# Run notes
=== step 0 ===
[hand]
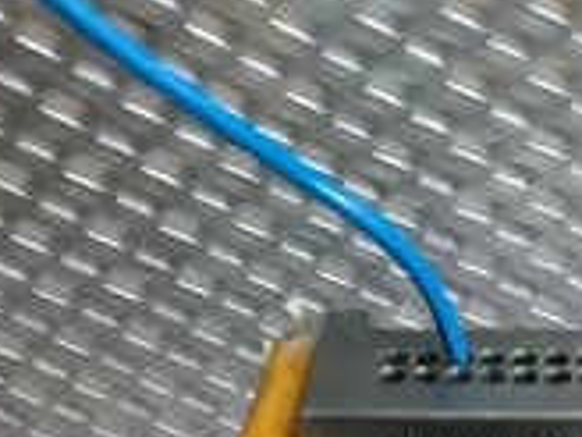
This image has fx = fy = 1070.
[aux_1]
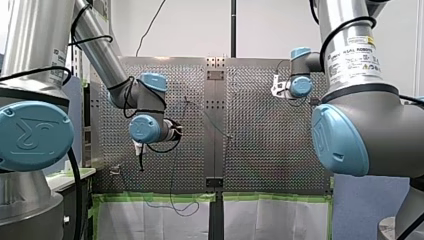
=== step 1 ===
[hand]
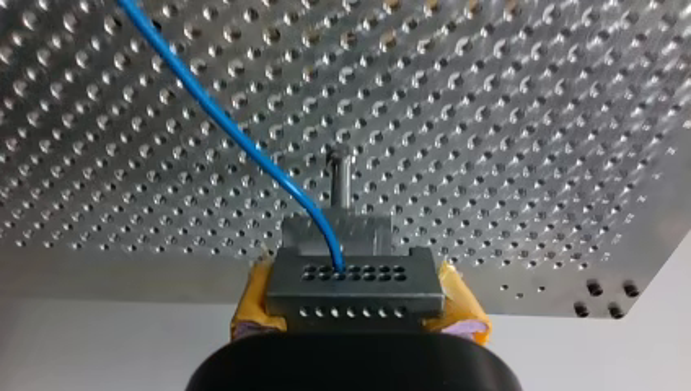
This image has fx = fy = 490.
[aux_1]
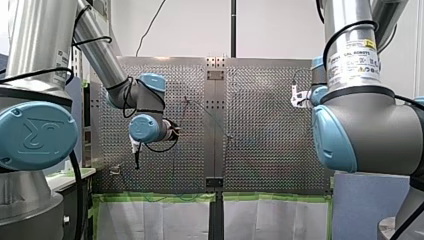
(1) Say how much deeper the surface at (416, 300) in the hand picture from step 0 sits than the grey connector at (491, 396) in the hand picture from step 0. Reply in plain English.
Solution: The offset in depth of the surface at (416, 300) in the hand picture from step 0 relative to the grey connector at (491, 396) in the hand picture from step 0 is 19.9 cm.
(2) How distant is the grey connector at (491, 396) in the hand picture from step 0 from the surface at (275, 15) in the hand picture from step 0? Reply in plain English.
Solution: The distance separating the surface at (275, 15) in the hand picture from step 0 and the grey connector at (491, 396) in the hand picture from step 0 is roughly 16.4 cm.
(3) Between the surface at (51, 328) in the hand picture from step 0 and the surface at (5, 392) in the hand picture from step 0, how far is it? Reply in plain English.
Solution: As the crow flies, the surface at (5, 392) in the hand picture from step 0 to the surface at (51, 328) in the hand picture from step 0 is 3.4 cm.
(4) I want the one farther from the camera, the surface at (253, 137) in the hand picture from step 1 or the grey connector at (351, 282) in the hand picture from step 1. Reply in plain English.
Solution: Comparing how far the surface at (253, 137) in the hand picture from step 1 and the grey connector at (351, 282) in the hand picture from step 1 are from the camera, the farther is the surface at (253, 137) in the hand picture from step 1.
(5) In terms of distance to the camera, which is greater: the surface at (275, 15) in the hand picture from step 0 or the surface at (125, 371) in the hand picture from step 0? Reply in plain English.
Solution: Between the surface at (275, 15) in the hand picture from step 0 and the surface at (125, 371) in the hand picture from step 0, the one lying at greater depth is the surface at (125, 371) in the hand picture from step 0.
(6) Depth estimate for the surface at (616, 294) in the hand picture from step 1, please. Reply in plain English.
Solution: The distance between the camera and the surface at (616, 294) in the hand picture from step 1 comes out to 40.8 cm.
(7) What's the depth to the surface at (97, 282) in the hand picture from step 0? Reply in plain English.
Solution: From the lens, the surface at (97, 282) in the hand picture from step 0 is about 31.8 cm away.
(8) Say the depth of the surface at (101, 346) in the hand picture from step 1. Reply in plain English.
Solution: From the lens, the surface at (101, 346) in the hand picture from step 1 is about 47.9 cm away.
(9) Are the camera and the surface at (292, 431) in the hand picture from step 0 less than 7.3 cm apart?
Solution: No
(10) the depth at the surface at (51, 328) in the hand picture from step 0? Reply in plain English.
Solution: The depth of the surface at (51, 328) in the hand picture from step 0 is 33.2 cm.
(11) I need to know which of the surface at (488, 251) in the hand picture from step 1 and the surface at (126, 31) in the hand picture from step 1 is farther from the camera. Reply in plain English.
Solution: Between the surface at (488, 251) in the hand picture from step 1 and the surface at (126, 31) in the hand picture from step 1, the more distant from the lens is the surface at (488, 251) in the hand picture from step 1.
